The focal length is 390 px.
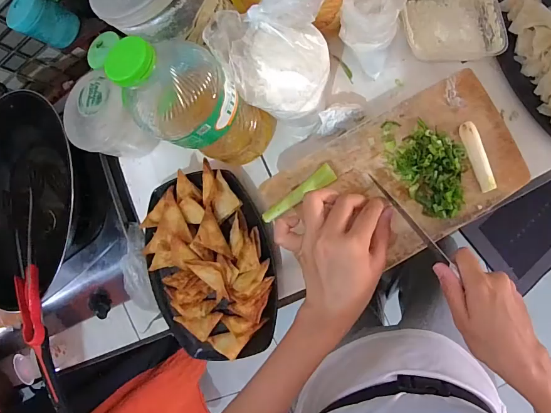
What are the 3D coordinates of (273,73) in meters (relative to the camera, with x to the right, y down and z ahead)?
(-0.003, -0.120, 0.335)

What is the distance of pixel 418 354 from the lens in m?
0.405

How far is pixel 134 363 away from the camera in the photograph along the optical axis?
1.080m

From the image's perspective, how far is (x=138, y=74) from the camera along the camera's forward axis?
212 millimetres

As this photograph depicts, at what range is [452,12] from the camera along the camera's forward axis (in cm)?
38.4

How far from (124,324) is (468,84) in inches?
27.58

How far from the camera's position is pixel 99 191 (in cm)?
56.9

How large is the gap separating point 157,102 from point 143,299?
0.374m

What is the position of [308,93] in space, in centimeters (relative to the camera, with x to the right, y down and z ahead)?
(3.0, -10.8, 35.6)

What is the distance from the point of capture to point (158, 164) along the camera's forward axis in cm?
47.9

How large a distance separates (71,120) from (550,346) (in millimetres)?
1650

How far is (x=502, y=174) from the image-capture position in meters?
0.329

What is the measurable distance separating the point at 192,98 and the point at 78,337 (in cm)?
68.2

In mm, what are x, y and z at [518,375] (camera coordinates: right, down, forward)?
(193, 138, 245)

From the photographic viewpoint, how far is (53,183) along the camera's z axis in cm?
56.1

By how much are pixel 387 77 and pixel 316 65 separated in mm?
113

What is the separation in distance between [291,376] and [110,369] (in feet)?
2.979

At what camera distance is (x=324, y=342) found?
0.323 metres
